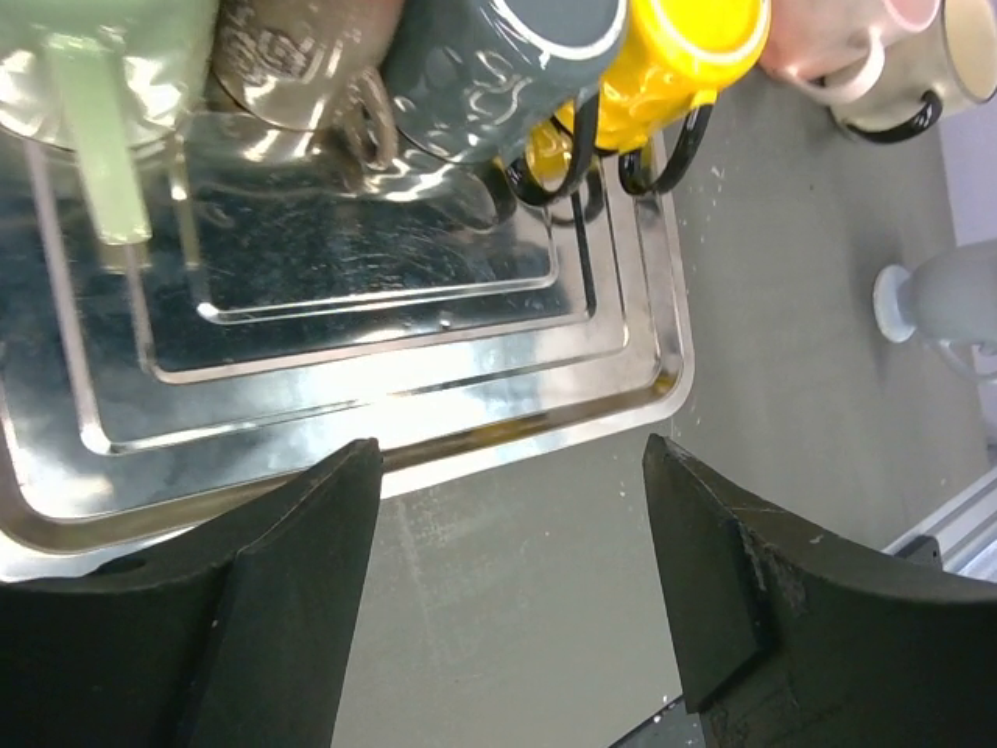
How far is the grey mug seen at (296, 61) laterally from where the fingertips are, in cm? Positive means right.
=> -7.7
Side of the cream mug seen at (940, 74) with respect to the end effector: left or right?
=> right
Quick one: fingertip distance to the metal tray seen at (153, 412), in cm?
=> 15.8
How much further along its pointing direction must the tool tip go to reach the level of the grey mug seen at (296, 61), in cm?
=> 14.2
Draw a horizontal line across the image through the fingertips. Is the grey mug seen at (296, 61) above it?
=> yes
